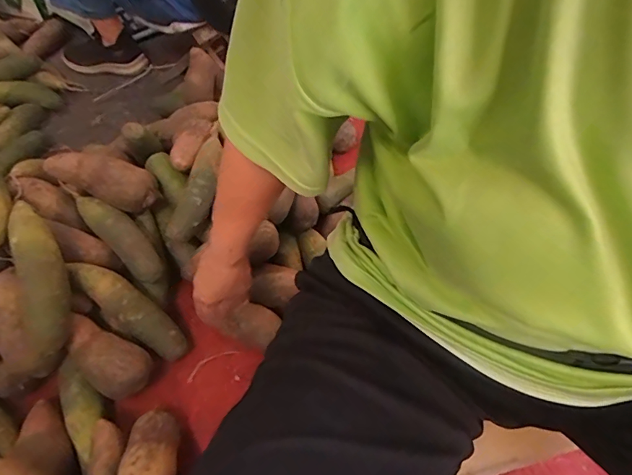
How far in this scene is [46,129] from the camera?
3.296 feet

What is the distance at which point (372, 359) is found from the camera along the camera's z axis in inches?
12.89

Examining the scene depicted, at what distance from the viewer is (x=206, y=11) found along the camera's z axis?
3.073ft

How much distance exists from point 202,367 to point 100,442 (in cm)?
16.9

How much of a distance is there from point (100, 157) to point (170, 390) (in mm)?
389

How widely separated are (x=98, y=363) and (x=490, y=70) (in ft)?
1.997

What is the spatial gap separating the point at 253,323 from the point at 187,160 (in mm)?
287

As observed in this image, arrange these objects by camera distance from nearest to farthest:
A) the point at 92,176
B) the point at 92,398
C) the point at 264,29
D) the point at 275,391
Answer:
the point at 264,29 < the point at 275,391 < the point at 92,398 < the point at 92,176

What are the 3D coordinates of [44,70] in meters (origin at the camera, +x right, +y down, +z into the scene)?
(-0.715, -0.440, 1.127)

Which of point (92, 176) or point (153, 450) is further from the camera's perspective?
point (92, 176)

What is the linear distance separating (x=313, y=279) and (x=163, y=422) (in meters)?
0.361

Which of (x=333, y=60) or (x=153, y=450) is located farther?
(x=153, y=450)

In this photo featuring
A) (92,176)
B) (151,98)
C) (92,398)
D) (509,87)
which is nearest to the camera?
(509,87)

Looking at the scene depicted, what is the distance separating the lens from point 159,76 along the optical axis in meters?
1.166

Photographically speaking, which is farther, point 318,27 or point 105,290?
point 105,290

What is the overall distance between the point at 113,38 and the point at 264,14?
1.116 meters

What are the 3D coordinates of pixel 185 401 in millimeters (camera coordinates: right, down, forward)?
(-194, 244, 647)

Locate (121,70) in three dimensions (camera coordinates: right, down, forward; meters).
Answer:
(-0.546, -0.469, 1.201)

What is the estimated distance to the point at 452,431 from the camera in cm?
34.0

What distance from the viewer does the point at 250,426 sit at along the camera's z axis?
0.293 m

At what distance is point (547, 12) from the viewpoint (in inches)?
6.11

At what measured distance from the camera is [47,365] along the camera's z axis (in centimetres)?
60.4

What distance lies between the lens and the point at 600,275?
215 millimetres
